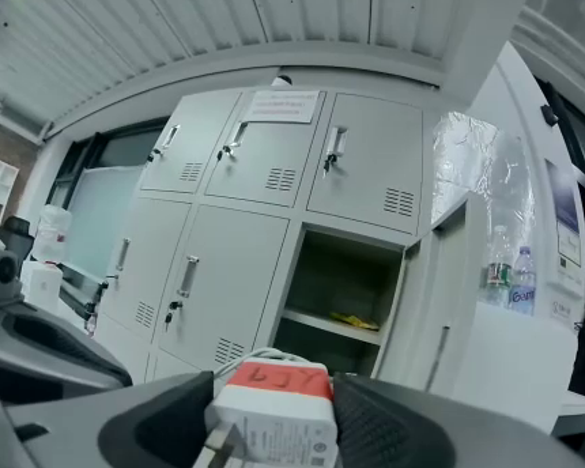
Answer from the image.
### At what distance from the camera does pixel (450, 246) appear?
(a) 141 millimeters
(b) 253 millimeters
(b) 253 millimeters

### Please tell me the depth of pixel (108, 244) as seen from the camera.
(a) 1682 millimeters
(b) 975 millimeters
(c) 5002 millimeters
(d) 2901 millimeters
(a) 1682 millimeters

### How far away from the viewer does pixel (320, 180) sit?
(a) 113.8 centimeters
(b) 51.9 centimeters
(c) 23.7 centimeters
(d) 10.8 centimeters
(b) 51.9 centimeters

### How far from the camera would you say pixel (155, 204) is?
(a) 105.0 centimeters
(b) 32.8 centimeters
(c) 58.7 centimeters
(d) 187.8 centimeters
(c) 58.7 centimeters

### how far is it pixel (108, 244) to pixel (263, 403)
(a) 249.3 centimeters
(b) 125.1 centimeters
(a) 249.3 centimeters

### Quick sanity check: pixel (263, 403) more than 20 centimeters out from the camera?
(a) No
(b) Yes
(a) No

